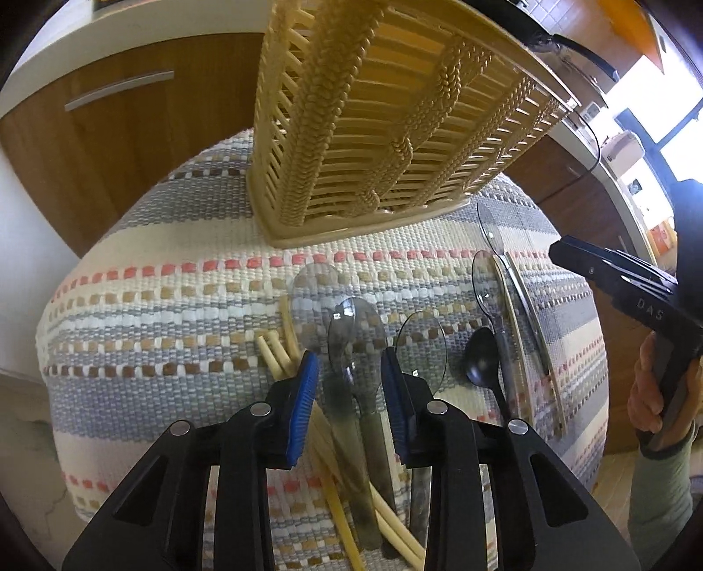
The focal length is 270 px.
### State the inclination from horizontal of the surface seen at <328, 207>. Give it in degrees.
around 89 degrees

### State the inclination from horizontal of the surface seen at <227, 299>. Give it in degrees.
around 0 degrees

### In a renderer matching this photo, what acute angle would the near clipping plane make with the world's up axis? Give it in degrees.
around 62 degrees

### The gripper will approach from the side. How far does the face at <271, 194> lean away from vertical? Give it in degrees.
around 0 degrees

